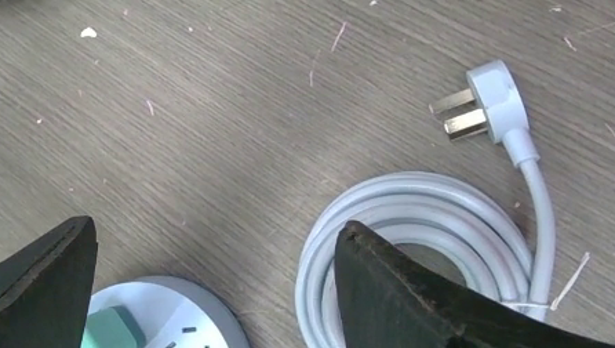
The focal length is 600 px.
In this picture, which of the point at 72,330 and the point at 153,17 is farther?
the point at 153,17

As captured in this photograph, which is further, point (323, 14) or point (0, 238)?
point (0, 238)

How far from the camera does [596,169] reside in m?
0.296

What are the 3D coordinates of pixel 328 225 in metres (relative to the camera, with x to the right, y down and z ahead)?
(0.009, 0.024, 0.284)

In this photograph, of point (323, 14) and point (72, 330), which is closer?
point (72, 330)

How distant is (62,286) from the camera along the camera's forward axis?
0.374 ft

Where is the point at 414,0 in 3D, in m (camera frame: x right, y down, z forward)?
(0.054, -0.090, 0.316)

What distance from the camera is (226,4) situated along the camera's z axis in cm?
33.5

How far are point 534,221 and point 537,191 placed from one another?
0.026 m

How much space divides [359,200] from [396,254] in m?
0.171

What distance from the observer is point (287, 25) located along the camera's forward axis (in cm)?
32.8

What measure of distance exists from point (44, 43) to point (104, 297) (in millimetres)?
167

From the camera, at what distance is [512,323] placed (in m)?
0.086

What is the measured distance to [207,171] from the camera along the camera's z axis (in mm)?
331

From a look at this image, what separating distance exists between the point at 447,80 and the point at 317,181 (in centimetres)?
8.2

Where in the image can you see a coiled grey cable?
[432, 235]

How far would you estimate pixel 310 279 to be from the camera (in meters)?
0.278

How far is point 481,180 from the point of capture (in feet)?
0.999
